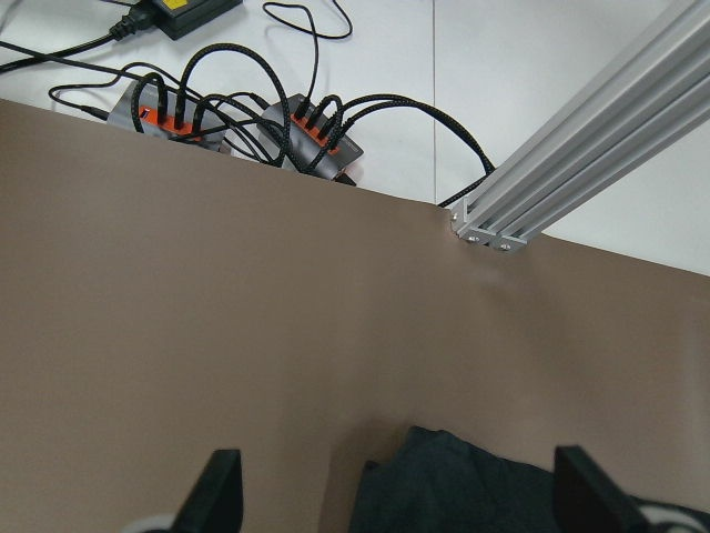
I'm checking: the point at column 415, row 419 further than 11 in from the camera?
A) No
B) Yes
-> B)
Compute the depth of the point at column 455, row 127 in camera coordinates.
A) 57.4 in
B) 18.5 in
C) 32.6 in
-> B)
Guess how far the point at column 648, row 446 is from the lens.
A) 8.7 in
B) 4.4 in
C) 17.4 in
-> C)
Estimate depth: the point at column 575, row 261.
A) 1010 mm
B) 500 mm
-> B)
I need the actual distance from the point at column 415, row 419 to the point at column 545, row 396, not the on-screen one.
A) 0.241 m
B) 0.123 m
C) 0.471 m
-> B)
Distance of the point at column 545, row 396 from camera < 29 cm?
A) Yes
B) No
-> B)
